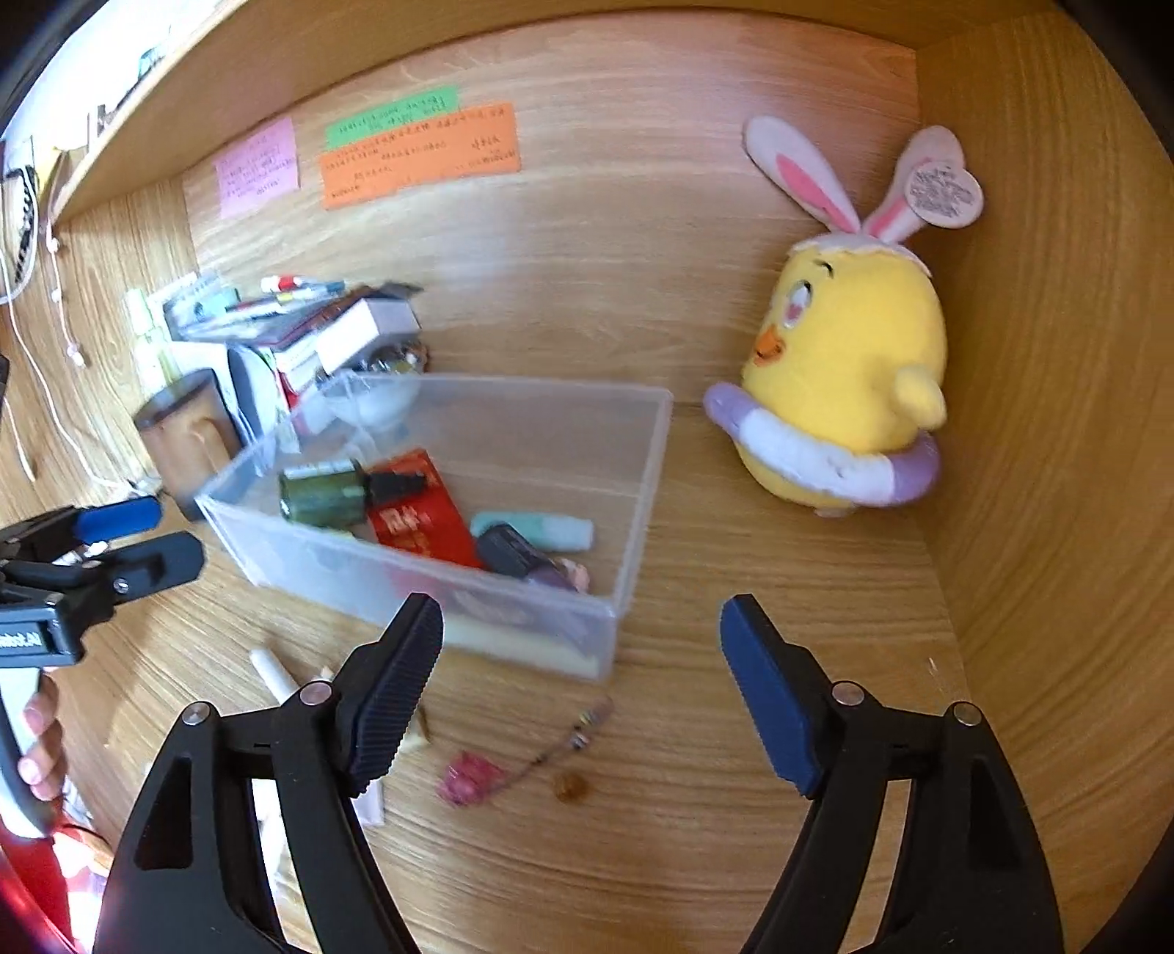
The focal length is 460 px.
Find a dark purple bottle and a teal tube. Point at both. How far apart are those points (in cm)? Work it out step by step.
Dark purple bottle: pixel (522, 558), depth ≈ 22.1 cm
Teal tube: pixel (544, 529), depth ≈ 25.7 cm
Difference across the image ≈ 1.4 cm
Depth difference = 25.7 − 22.1 = 3.6 cm
Straight-line distance = √(difference across the image² + depth difference²) = √(1.4² + 3.6²) = 3.9 cm
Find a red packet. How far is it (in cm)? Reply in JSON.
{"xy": [423, 522], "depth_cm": 26.8}
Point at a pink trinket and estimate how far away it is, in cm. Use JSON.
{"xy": [470, 778], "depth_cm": 16.3}
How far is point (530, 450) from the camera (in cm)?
32.0
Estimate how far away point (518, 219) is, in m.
0.325
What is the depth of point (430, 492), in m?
0.282
